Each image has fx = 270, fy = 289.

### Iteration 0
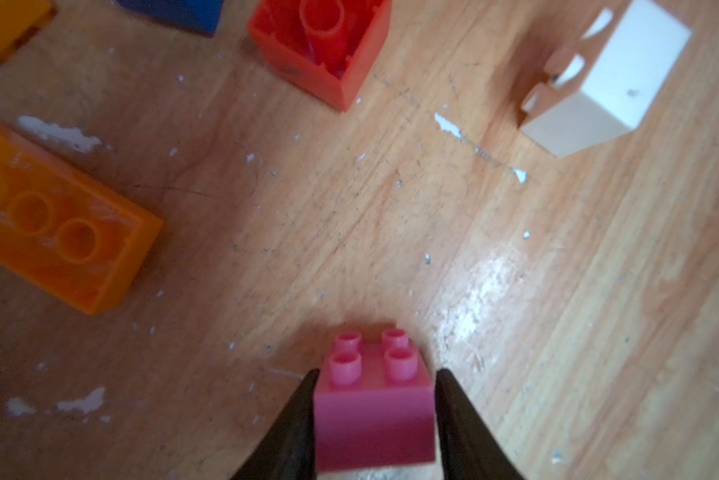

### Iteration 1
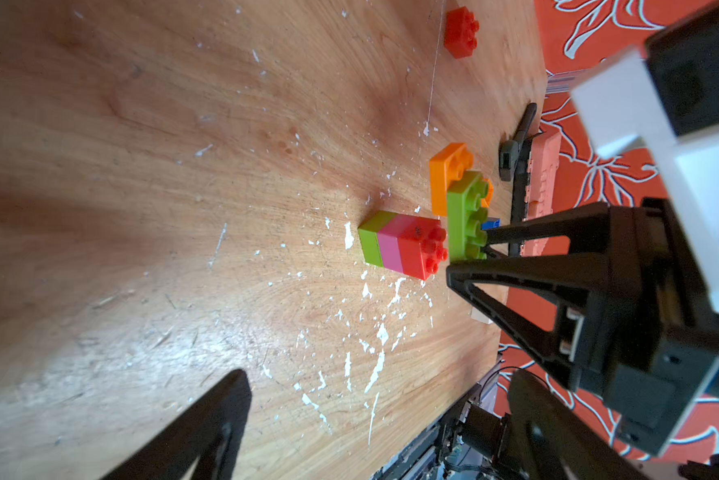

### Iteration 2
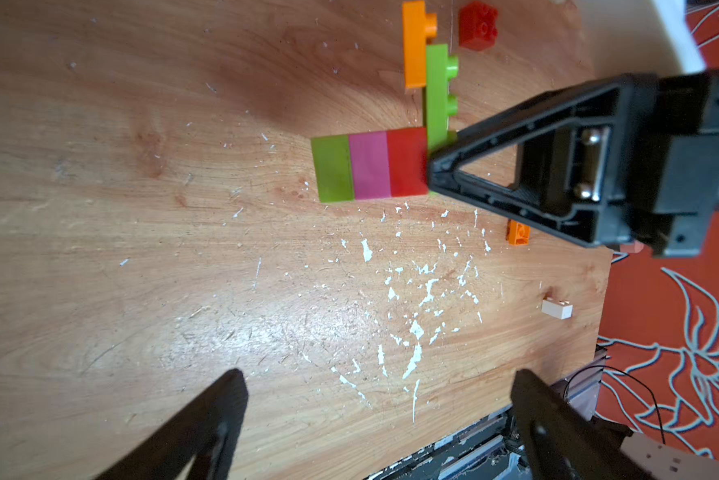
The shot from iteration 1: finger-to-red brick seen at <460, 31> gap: 30.7 centimetres
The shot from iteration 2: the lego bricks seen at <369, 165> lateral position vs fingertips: left by 0.4 centimetres
